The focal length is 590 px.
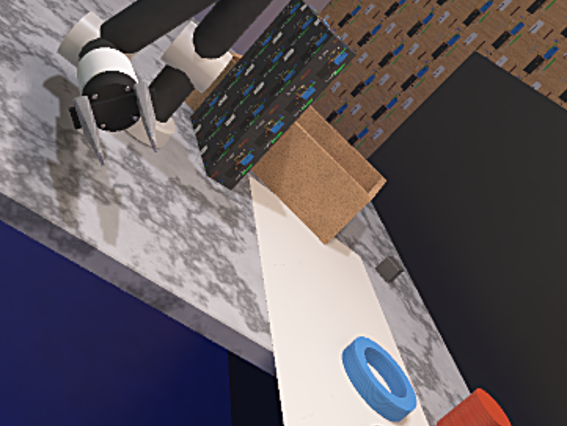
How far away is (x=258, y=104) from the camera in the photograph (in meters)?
0.882

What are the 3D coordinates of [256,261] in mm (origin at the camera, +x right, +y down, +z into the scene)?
(-37, 64, 810)

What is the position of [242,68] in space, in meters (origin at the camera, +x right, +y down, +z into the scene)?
(-0.070, -0.245, 0.977)

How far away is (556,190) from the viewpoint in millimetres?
1331

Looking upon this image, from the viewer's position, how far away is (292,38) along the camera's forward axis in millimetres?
895

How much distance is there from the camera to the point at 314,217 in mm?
1058

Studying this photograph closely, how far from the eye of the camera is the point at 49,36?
0.856m

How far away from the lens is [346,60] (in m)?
0.842

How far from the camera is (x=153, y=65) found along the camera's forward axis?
3.647 ft

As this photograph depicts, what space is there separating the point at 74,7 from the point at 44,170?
556 mm

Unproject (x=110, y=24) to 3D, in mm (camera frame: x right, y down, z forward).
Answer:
(-212, -231, 701)

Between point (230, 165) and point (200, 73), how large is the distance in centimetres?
17.0

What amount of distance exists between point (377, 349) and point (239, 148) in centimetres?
35.0

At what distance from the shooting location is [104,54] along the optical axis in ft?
2.128

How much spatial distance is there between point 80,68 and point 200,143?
0.333 meters

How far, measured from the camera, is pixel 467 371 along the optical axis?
126.7 centimetres
